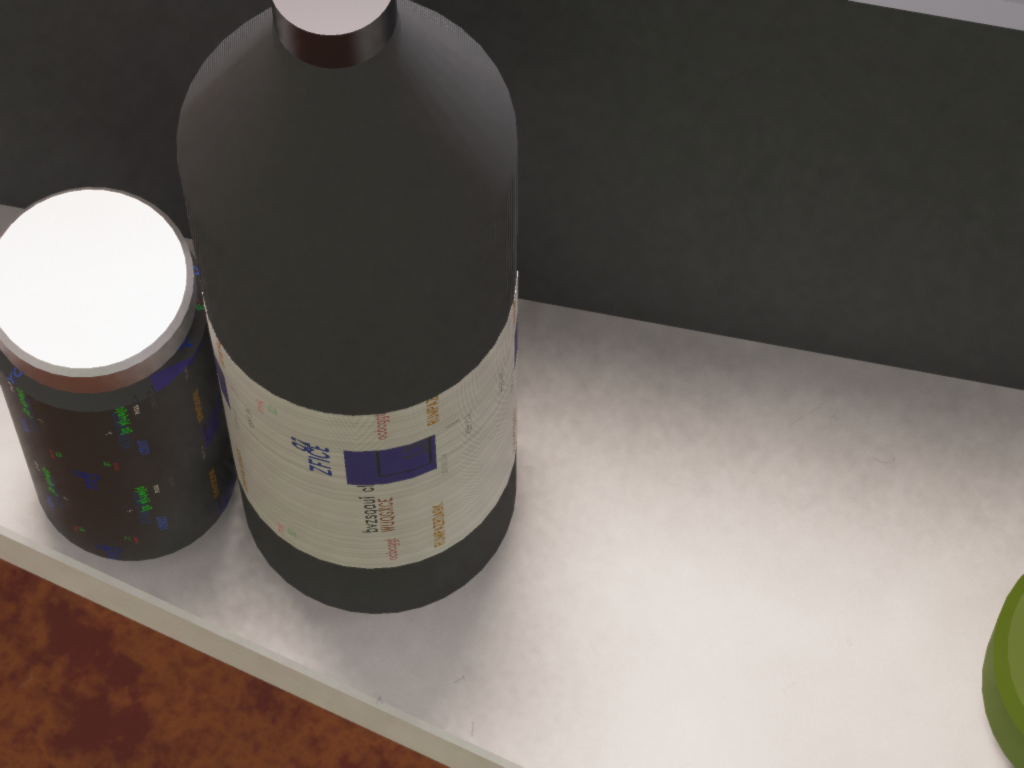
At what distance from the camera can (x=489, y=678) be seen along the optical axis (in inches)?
41.70

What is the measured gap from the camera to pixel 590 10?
3.075ft

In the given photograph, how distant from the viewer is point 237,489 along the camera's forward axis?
42.74 inches

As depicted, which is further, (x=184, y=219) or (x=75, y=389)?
(x=184, y=219)

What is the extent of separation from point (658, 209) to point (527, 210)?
1.73 inches

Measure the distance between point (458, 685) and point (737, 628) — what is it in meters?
0.090

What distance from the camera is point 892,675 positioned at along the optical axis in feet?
3.476

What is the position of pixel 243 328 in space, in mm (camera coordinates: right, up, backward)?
(-71, 15, -901)

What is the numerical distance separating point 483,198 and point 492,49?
11.8 cm

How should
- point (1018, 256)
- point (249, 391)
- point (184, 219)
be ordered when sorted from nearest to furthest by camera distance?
point (249, 391) < point (1018, 256) < point (184, 219)

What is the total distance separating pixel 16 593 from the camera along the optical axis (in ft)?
6.197

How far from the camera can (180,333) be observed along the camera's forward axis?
0.958m

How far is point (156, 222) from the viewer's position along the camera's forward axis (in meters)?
0.965

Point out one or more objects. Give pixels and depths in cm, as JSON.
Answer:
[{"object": "bottle", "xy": [360, 292], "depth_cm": 85.7}]

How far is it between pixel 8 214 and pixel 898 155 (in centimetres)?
31.7

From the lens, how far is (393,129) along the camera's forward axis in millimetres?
831

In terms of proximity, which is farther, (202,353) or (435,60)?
(202,353)

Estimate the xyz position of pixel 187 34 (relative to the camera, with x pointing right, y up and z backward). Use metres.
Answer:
(-0.095, 0.103, -0.996)
